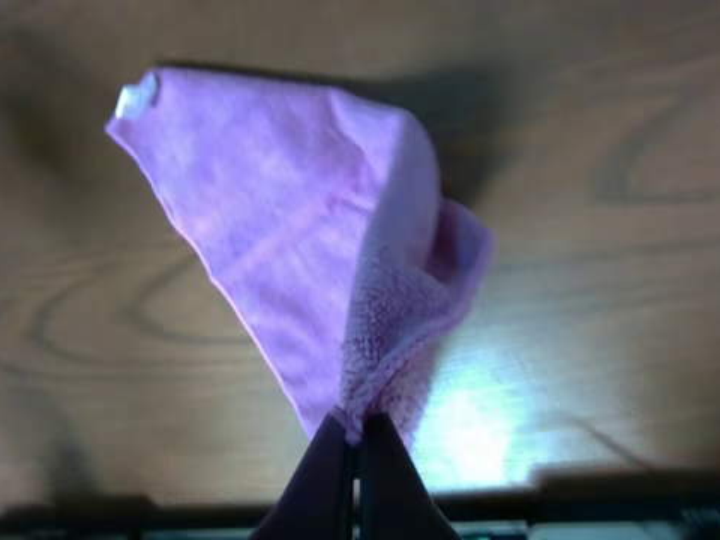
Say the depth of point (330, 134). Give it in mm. The camera is 286 millimetres from point (330, 134).
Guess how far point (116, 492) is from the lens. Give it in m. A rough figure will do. 0.41 metres or so.
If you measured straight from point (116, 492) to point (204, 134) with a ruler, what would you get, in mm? Best guess: 315 millimetres.
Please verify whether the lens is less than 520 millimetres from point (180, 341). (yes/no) Yes
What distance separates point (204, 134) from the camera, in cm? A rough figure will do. It's roughly 31 centimetres from the lens.
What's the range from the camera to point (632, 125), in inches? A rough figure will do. 10 inches from the camera.
